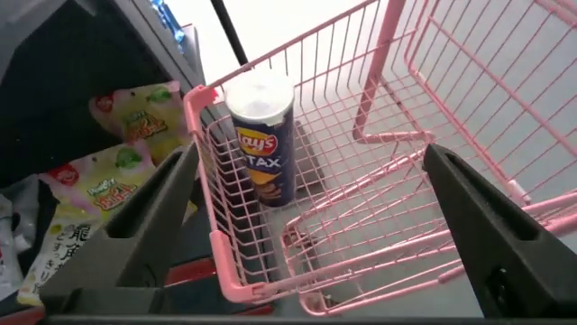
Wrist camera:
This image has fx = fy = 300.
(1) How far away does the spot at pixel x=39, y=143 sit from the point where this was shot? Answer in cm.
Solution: 61.3 cm.
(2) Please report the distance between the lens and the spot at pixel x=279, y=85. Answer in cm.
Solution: 29.5 cm.
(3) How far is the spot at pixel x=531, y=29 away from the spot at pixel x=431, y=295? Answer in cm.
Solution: 125.3 cm.
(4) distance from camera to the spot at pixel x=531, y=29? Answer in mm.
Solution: 1304 mm.
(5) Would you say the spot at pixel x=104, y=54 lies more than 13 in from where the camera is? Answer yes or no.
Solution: Yes.
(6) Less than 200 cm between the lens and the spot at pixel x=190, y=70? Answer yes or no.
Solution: Yes.
